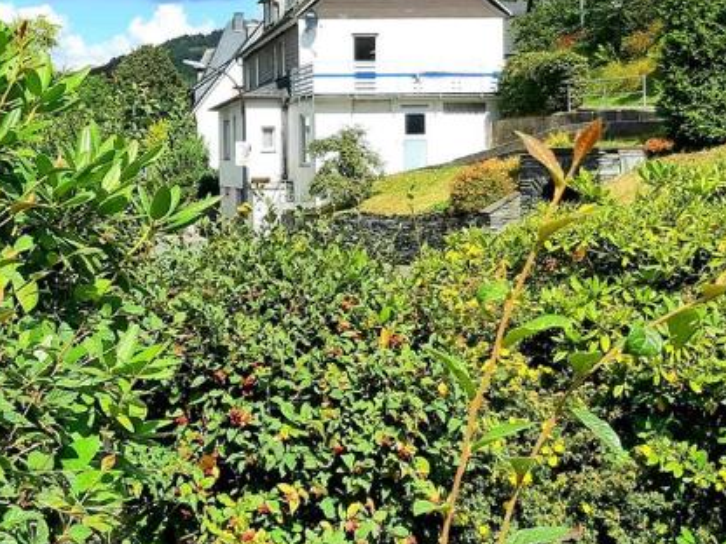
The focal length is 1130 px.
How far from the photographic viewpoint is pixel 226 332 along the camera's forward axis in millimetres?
5361

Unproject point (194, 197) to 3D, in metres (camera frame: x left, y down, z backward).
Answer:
(0.48, -0.21, -3.18)

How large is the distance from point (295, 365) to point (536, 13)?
5516cm

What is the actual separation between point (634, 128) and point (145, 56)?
4423 centimetres

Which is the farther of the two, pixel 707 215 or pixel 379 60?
pixel 379 60

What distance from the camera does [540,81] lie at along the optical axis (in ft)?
136

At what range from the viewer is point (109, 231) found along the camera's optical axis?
2.82m

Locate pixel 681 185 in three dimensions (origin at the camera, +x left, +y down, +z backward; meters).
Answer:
(-1.94, -0.54, -7.13)

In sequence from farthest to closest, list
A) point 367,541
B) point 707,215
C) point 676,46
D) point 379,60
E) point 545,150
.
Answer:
point 379,60, point 676,46, point 707,215, point 367,541, point 545,150

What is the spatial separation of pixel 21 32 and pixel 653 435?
4.48 meters

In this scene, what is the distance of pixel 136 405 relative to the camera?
2550 millimetres

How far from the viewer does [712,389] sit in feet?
19.8

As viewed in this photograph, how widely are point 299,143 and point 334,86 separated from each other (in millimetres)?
2635

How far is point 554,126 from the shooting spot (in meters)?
34.5

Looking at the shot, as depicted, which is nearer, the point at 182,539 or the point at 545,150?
the point at 545,150

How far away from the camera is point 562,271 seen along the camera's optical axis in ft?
22.6

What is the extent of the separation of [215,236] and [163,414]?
45.1 inches

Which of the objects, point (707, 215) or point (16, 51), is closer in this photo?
point (16, 51)

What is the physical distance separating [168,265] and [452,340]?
61.8 inches

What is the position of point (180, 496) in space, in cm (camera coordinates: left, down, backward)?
(84, 102, -520)

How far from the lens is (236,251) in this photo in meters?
5.87

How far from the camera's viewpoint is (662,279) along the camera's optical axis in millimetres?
6565

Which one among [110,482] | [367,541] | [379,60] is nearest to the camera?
[110,482]
